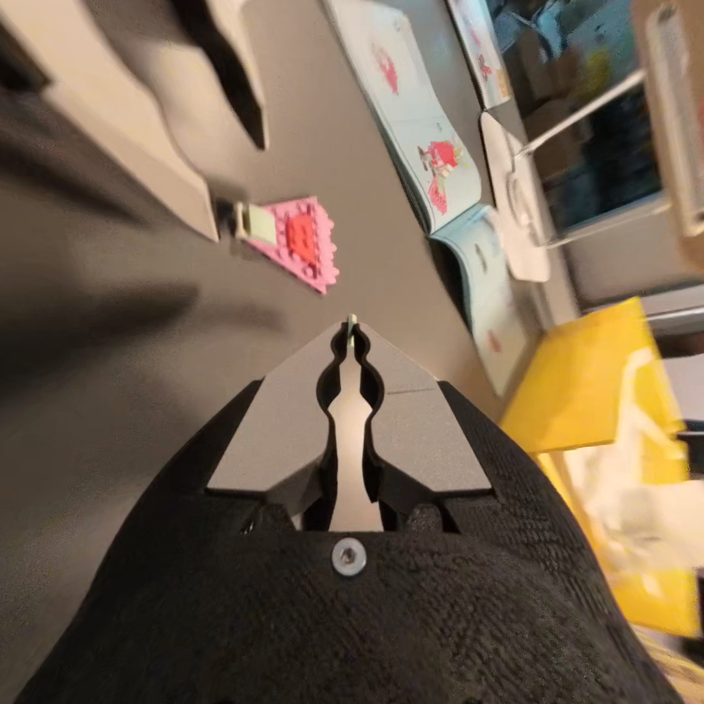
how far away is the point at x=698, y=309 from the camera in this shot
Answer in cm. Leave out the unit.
314.9
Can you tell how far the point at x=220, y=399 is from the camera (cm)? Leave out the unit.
13.8
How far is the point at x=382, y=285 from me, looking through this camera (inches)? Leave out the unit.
8.8
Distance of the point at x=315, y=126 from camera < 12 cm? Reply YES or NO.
NO
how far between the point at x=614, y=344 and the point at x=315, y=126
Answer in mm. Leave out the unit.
362
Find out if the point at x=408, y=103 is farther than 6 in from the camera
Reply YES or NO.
YES
